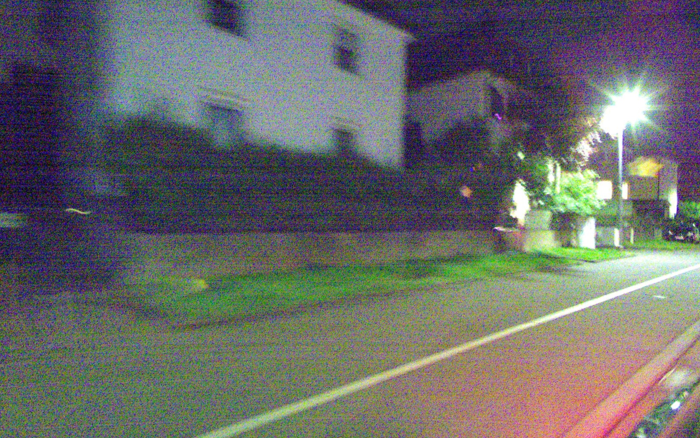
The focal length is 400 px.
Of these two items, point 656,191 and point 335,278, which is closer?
point 335,278

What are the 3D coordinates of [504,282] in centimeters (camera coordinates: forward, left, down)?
(909, -343, 135)

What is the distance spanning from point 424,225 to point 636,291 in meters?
5.56

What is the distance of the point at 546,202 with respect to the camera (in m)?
18.7

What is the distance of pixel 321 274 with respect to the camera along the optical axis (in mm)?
8234

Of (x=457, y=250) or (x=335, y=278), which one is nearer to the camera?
(x=335, y=278)

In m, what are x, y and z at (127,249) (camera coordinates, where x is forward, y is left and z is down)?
(6.60, 3.75, 0.50)

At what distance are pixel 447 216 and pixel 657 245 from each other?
60.7 ft

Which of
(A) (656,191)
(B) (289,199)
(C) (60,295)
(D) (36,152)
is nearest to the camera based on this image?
(C) (60,295)

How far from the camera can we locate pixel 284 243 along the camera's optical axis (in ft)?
28.5

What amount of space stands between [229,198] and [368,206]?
3.85 metres

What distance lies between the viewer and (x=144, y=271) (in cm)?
675

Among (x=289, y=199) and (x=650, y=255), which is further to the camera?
(x=650, y=255)

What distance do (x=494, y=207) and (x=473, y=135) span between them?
2.66 meters

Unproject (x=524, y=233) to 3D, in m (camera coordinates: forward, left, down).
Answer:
(16.28, -6.95, 0.57)

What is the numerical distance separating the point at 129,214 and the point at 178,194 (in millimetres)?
860

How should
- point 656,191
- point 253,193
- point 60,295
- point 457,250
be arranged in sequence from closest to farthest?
point 60,295
point 253,193
point 457,250
point 656,191

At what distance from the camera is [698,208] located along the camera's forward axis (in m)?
43.5

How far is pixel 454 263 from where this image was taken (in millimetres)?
10694

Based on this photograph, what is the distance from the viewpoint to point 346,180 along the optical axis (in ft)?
31.0

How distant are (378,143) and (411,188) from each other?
305 cm

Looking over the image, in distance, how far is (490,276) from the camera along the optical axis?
9.57 metres

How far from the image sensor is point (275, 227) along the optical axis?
865 cm
